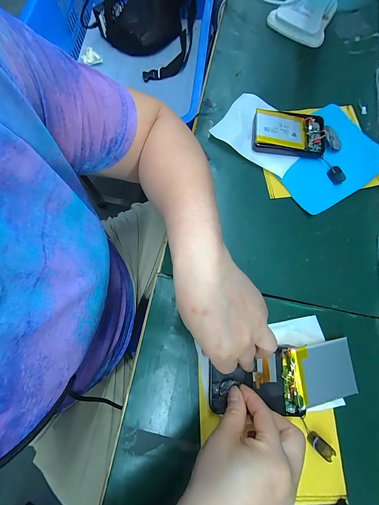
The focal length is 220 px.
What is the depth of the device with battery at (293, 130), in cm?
33.8
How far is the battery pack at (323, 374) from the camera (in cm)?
25.2
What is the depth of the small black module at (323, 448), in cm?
23.9
